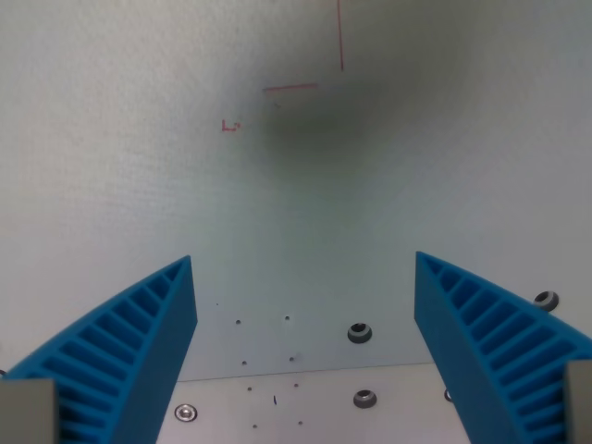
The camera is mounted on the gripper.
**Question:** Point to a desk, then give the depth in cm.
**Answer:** x=138, y=167, 48.9 centimetres

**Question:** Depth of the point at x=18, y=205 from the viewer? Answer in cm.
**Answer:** It's roughly 50.5 centimetres from the lens.

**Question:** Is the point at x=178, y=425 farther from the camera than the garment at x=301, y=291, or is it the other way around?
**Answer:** I can't find the garment in this picture.

